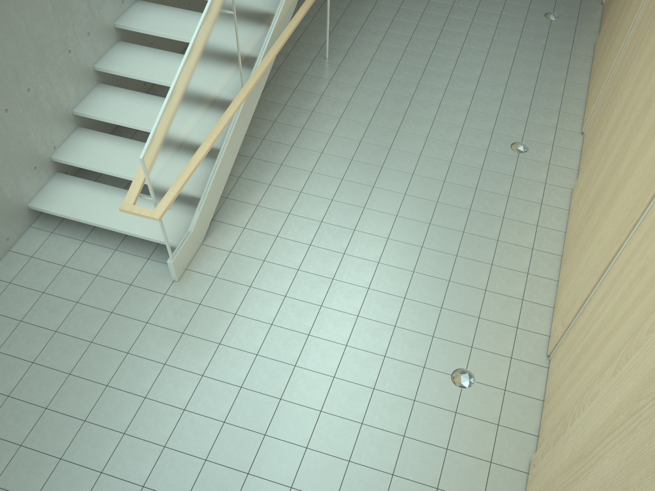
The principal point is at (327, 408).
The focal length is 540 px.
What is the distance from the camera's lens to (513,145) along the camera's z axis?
5.75m

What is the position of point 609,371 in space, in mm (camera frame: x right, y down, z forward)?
(1484, -194, 2856)

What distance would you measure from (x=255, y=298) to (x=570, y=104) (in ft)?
14.7

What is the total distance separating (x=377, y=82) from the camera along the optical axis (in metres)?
6.27

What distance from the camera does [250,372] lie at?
4241 mm

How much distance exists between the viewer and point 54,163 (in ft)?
16.5

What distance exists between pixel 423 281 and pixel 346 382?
4.14ft

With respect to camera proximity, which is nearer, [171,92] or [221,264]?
[171,92]

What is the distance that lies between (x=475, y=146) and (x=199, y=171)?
9.80 feet

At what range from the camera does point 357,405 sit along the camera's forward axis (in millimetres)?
4122

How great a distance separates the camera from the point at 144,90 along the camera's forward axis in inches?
236

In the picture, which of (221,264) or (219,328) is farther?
(221,264)

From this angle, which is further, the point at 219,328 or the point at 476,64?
the point at 476,64

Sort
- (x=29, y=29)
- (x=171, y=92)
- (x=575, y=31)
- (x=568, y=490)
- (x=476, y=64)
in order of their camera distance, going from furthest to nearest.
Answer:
(x=575, y=31) > (x=476, y=64) > (x=29, y=29) > (x=171, y=92) > (x=568, y=490)

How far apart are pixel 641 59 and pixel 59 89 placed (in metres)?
4.86

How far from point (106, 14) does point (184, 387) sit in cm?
382

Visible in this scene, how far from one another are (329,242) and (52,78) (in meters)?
2.78

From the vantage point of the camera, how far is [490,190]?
5.38 m

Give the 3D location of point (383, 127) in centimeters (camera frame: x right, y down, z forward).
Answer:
(60, -302, 584)

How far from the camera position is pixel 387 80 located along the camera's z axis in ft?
20.7

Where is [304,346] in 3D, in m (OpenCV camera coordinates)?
(-0.18, -0.49, 4.38)

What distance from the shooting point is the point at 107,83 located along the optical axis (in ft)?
17.8

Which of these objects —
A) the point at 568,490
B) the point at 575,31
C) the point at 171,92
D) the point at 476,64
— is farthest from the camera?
the point at 575,31
